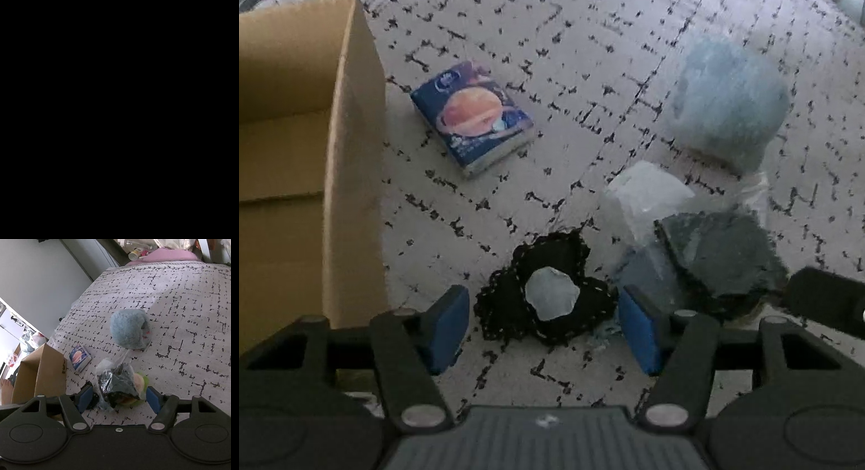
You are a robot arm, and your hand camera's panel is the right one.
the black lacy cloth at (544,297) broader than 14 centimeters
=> no
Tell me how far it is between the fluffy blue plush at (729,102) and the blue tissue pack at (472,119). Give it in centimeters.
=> approx. 15.0 centimeters
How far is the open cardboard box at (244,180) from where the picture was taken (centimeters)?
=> approx. 21.6 centimeters
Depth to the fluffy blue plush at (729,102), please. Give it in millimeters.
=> approx. 214 millimeters
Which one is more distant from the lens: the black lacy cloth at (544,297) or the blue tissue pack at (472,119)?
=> the blue tissue pack
